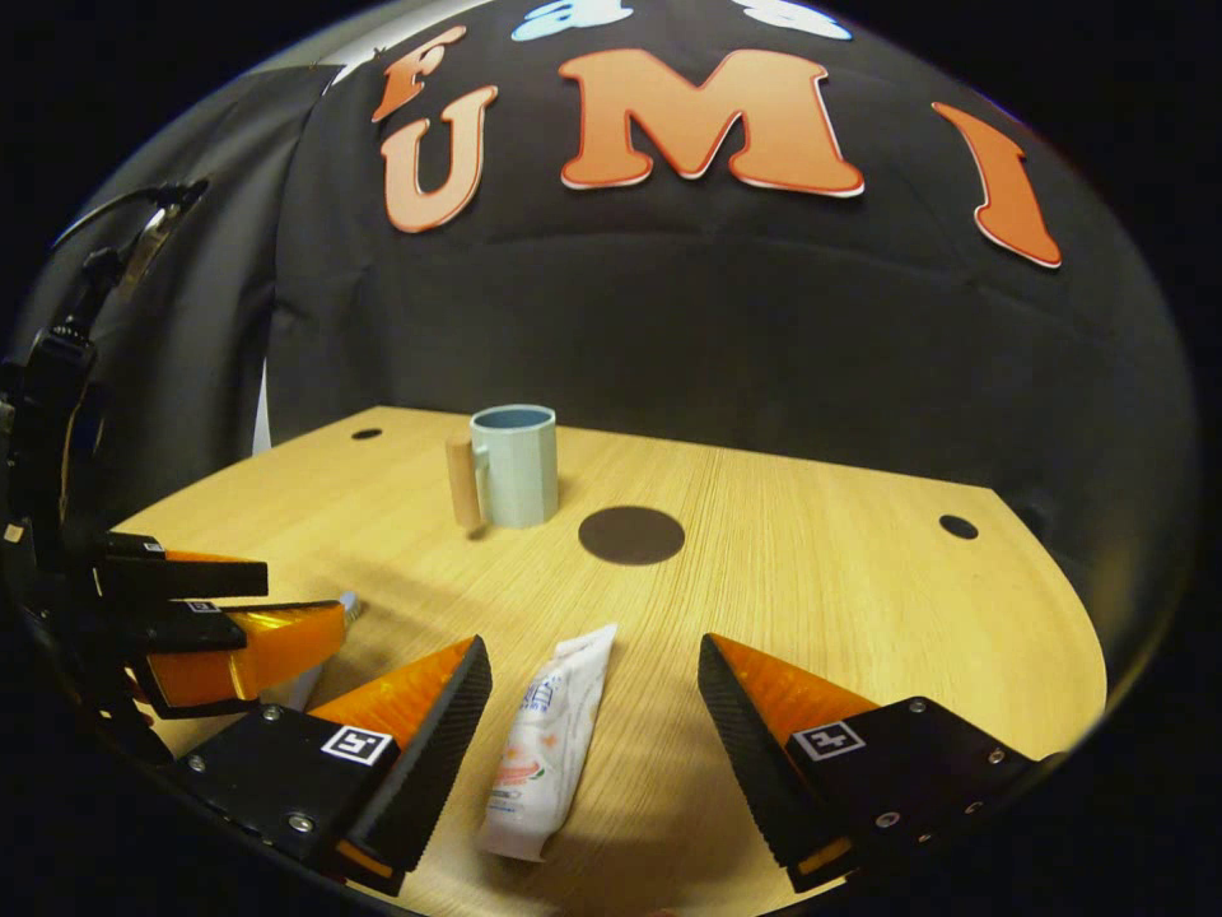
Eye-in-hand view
**Compared to 16 cm, is the cup wider? (Y/N)**
N

**Of the white toothpaste tube and the cup, which is a longer way from the camera?**
Probably the cup.

**What distance separates the desk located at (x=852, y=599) from the camera?**
It's about 26.0 cm away.

